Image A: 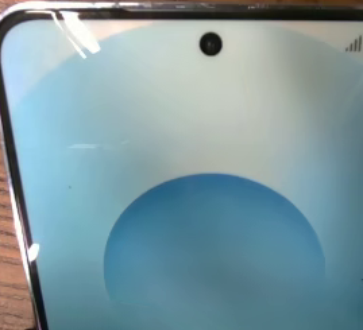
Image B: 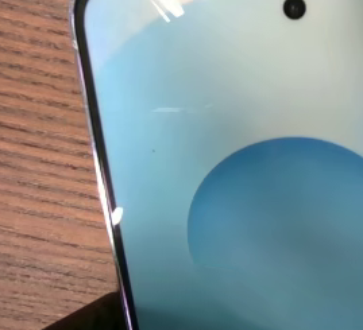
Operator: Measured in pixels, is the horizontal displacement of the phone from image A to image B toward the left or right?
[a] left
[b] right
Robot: b
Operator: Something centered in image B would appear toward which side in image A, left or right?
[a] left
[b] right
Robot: a
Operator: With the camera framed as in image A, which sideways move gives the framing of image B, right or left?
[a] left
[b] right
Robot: a
